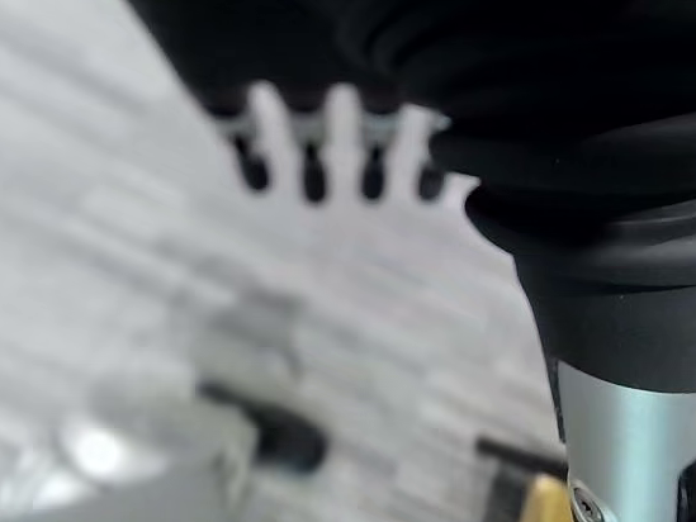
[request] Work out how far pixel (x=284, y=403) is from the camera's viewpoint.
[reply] Looks like 54.9 cm.
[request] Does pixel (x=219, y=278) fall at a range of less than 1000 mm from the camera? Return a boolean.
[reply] true
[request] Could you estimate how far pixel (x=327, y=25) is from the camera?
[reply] Roughly 10.3 cm from the viewpoint.
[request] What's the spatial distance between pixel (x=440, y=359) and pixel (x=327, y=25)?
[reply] Just about 54.2 cm.
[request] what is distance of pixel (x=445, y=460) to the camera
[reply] It's roughly 55.8 cm from the lens.
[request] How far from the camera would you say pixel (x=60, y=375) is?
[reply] Somewhere near 53.0 cm.
